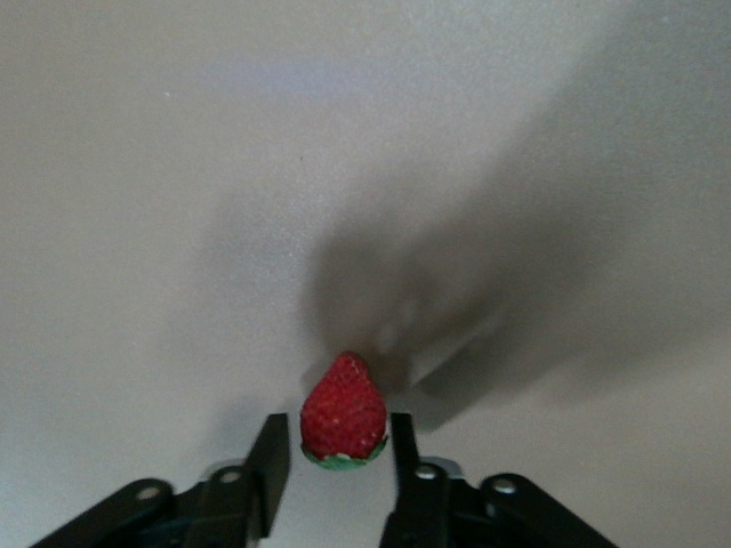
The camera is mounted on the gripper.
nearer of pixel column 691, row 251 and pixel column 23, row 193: pixel column 691, row 251
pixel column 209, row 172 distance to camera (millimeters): 137
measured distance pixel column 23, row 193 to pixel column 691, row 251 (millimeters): 211
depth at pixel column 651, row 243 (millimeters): 121
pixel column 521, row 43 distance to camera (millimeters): 109
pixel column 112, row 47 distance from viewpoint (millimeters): 127
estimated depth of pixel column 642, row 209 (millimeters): 119
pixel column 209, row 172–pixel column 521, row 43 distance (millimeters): 95
